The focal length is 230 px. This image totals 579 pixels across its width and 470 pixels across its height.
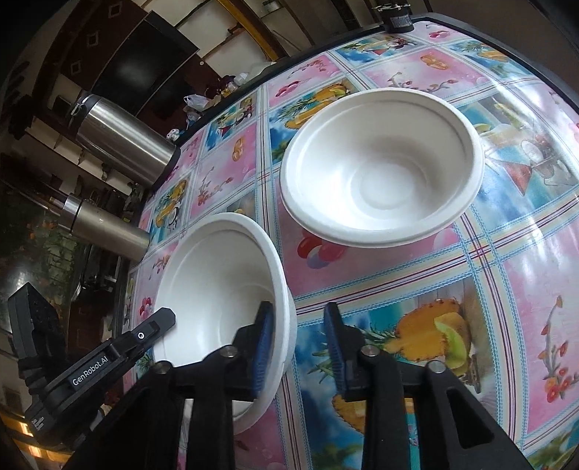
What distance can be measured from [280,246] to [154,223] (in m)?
0.323

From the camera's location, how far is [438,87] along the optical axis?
16.6 cm

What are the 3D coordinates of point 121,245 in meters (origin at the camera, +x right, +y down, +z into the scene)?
(-0.300, 0.014, 0.324)

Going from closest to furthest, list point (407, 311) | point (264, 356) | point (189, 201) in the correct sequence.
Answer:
1. point (264, 356)
2. point (407, 311)
3. point (189, 201)

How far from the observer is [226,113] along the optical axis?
418mm

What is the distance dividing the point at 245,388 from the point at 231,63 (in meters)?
2.424

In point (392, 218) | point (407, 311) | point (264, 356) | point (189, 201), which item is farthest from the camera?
point (189, 201)

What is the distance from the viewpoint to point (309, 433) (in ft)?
0.360

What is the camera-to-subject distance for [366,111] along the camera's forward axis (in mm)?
151

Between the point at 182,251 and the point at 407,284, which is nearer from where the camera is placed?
the point at 407,284

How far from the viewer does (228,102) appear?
0.451m

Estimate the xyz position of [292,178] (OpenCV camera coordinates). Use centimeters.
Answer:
(0.2, -3.7, 14.6)

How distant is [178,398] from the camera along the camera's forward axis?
0.059 meters

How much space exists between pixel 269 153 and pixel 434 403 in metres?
0.263

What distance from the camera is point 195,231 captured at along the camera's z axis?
17.2 centimetres

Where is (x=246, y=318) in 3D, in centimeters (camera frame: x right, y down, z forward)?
(-3.6, 6.7, 17.3)

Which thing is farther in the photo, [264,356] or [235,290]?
[235,290]

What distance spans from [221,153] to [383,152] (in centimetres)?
25.6

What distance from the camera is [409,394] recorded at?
0.197 ft

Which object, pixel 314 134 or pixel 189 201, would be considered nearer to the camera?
pixel 314 134

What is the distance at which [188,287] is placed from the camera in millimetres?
184

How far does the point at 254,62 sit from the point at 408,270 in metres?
2.363

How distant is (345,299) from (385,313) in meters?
0.028
